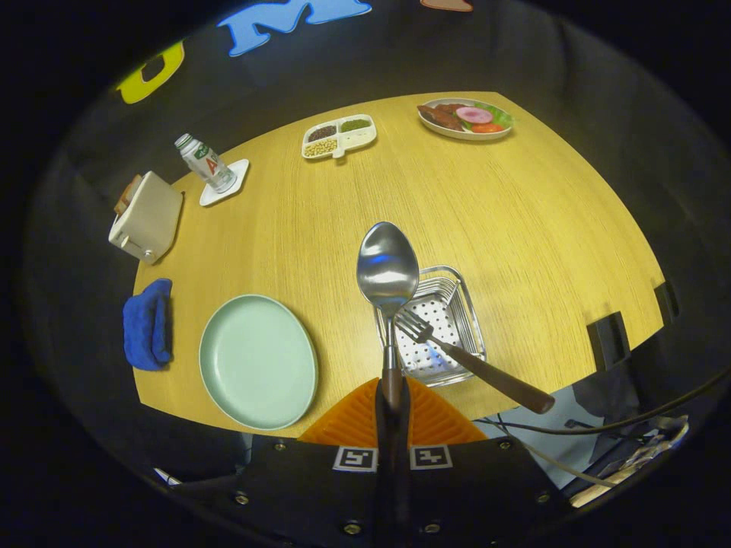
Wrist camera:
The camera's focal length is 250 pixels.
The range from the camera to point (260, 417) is 26.4 centimetres.
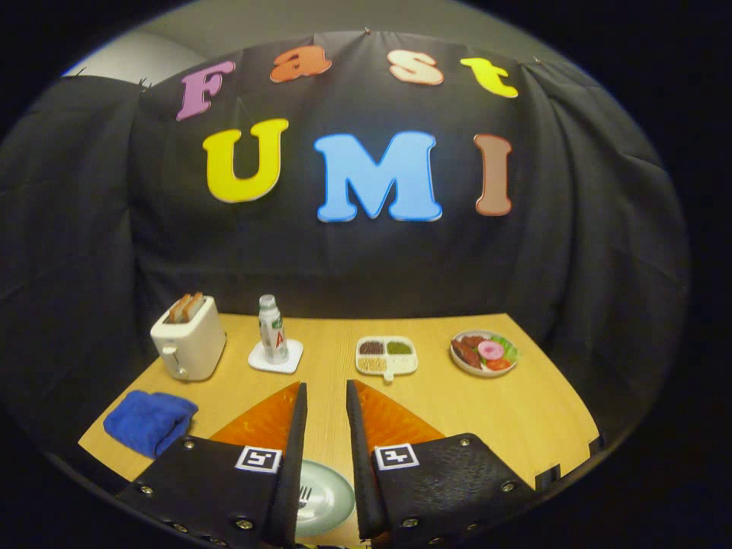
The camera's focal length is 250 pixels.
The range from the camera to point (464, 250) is 71.1 centimetres.
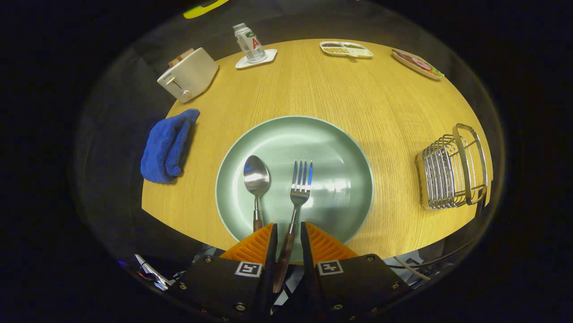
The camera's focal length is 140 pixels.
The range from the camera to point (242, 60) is 35.2 centimetres.
